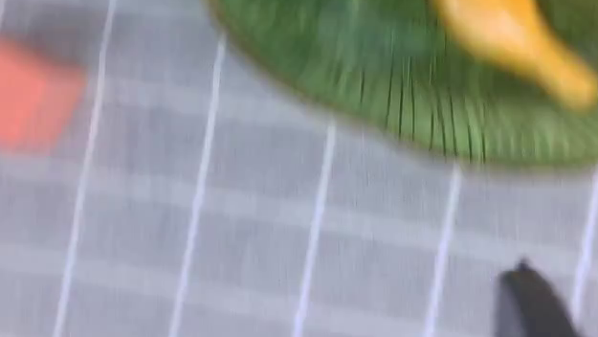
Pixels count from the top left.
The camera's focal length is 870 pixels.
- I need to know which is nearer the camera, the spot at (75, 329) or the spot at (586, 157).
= spot at (586, 157)
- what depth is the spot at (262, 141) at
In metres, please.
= 0.343
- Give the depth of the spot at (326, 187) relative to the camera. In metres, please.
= 0.339
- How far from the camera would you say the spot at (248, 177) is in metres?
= 0.345
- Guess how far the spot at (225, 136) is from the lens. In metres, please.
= 0.346
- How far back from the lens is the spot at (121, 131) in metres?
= 0.355
